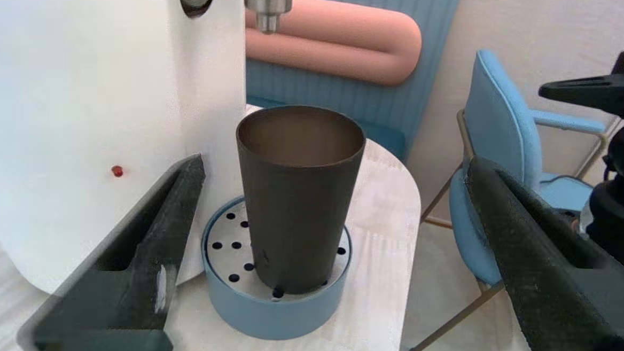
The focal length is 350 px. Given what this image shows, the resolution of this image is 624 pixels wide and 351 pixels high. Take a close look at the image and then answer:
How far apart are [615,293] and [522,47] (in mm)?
1224

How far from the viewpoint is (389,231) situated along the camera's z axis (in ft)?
1.30

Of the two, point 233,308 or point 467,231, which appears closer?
point 233,308

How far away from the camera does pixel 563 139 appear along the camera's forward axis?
3.769 ft

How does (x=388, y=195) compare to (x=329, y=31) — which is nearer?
(x=388, y=195)

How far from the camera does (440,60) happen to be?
1.16 m

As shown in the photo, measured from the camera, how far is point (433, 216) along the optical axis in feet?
4.99

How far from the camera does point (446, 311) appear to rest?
1.22 metres

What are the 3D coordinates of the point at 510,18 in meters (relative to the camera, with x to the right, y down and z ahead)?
(0.589, -0.467, 1.038)

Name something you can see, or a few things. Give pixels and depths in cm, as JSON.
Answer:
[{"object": "round blue drip tray", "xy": [276, 318], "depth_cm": 26.3}, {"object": "blue chair", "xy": [494, 143], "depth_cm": 74.7}, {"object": "dark brown-black cup", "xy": [297, 208], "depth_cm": 21.2}]

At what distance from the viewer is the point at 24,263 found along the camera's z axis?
0.876 feet

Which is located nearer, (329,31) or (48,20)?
(48,20)

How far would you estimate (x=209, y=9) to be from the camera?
20.8 centimetres

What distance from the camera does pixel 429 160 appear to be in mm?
1378

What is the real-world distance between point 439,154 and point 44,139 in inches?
52.23

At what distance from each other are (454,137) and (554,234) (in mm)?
1294

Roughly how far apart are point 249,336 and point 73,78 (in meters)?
0.22

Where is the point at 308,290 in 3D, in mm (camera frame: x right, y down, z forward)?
(-3, 89, 269)
